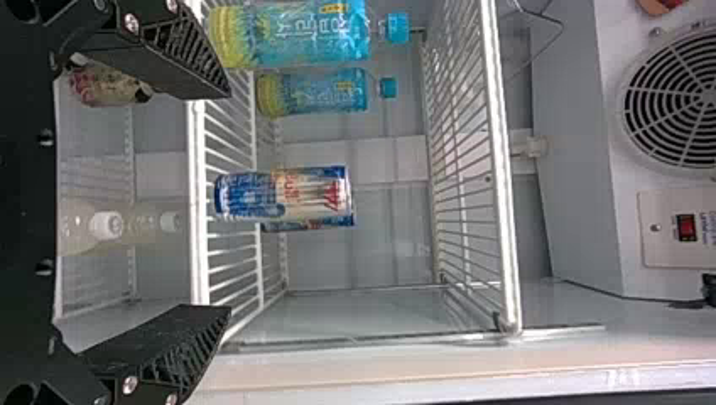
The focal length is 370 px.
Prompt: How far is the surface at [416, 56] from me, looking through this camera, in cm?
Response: 70 cm

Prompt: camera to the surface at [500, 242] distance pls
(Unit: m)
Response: 0.34 m

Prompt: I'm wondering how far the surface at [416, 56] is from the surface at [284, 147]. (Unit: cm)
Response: 30 cm

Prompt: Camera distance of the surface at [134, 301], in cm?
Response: 65 cm

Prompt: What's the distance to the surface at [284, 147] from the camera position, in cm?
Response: 68 cm

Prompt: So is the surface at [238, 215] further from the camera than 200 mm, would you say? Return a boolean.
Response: true

